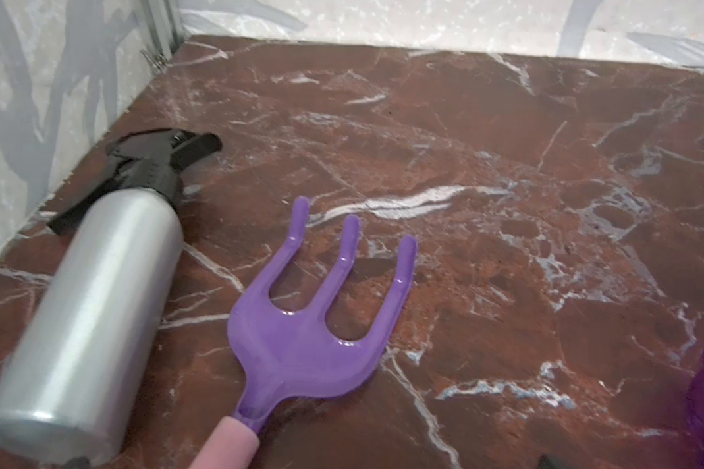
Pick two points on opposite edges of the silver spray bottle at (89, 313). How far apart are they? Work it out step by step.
Actual size ≈ 17.6 cm
Edge pixels: (40, 461), (151, 130)
Size in pixels = √((151 - 40)² + (461 - 130)²) = 349 px
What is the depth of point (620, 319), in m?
0.207
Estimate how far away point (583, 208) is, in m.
0.254
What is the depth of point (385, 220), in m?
0.256
